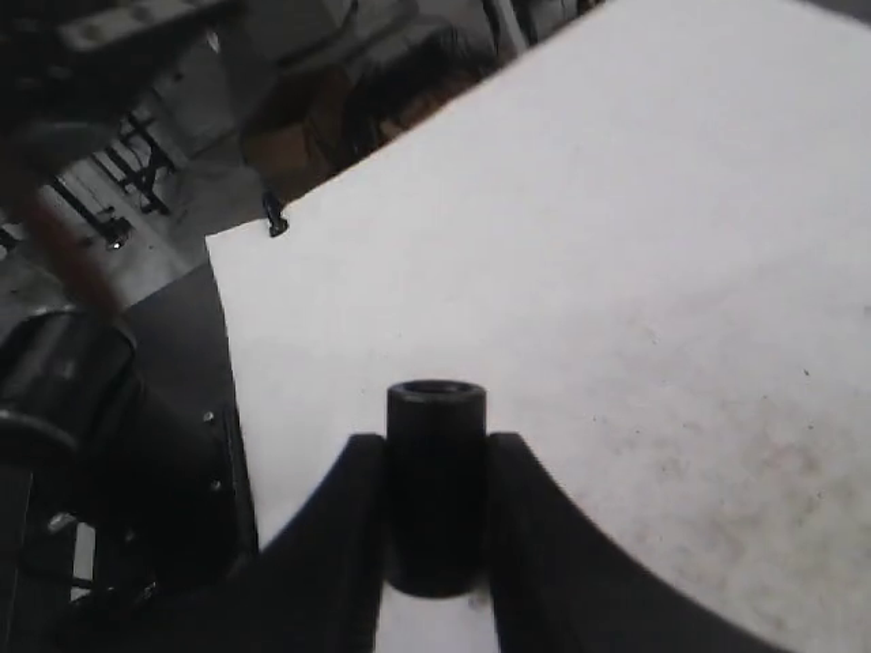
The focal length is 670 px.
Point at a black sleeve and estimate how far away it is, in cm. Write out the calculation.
Position in the image: (436, 476)
Edges: (436, 380), (436, 597)
Apparent size = 597 - 380 = 217 px
Real size ≈ 3.4 cm
Depth = focal length × real size / apparent size = 670 × 3.4 / 217 = 10.5 cm
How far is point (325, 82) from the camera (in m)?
2.132
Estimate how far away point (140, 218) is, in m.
2.491
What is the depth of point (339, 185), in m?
0.724
